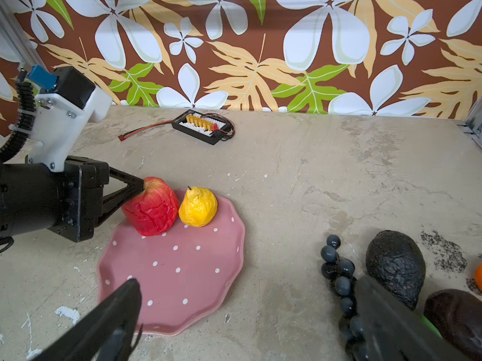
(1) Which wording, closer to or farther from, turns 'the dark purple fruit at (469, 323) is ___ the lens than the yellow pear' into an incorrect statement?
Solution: farther from
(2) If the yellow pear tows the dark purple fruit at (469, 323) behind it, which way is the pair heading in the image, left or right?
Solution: left
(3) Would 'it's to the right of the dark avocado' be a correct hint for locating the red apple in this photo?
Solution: no
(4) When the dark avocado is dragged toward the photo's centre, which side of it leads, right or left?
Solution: left
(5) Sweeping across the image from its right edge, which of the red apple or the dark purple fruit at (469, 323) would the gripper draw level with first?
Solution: the dark purple fruit
